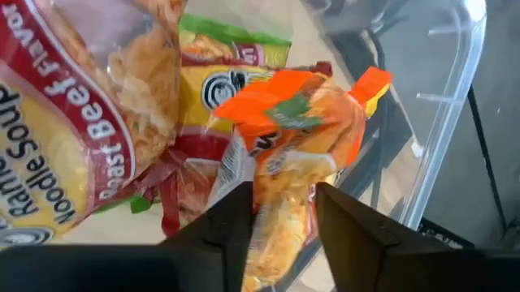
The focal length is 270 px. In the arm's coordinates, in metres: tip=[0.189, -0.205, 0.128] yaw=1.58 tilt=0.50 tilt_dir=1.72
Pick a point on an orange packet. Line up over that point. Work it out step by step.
Orange packet: at (301, 138)
Going straight down, the gripper lands at: (285, 192)
Offset right in the picture ~ 0.001 m
Offset up in the picture ~ 0.025 m
Picture right, in the arm's axes = (cos(yaw), sin(yaw)) = (cos(1.58), sin(1.58)) = (-0.009, 1.000)
Picture up, in the arm's axes = (-sin(yaw), cos(yaw)) = (-1.000, -0.009)
Move = offset right * picture right + offset up * picture up = 0.001 * (-0.009, 1.000) + 0.025 * (-1.000, -0.009) = (-0.025, 0.001) m
New position = tip + move = (0.189, -0.205) + (-0.025, 0.001) = (0.164, -0.204) m
Length of the move = sqrt((-0.025)**2 + 0.001**2) = 0.025 m
Lined up before moving (within 0.02 m)? 0.025 >= 0.02, so no
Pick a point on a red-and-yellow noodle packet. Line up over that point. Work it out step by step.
Red-and-yellow noodle packet: at (74, 138)
Going straight down, the gripper lands at: (285, 192)
Offset right in the picture ~ -0.073 m
Offset up in the picture ~ 0.024 m
Picture right, in the arm's axes = (cos(yaw), sin(yaw)) = (cos(1.58), sin(1.58)) = (-0.009, 1.000)
Picture up, in the arm's axes = (-sin(yaw), cos(yaw)) = (-1.000, -0.009)
Move = offset right * picture right + offset up * picture up = -0.073 * (-0.009, 1.000) + 0.024 * (-1.000, -0.009) = (-0.023, -0.073) m
New position = tip + move = (0.189, -0.205) + (-0.023, -0.073) = (0.166, -0.278) m
Length of the move = sqrt((-0.023)**2 + (-0.073)**2) = 0.077 m
Lined up before moving (within 0.02 m)? 0.077 >= 0.02, so no
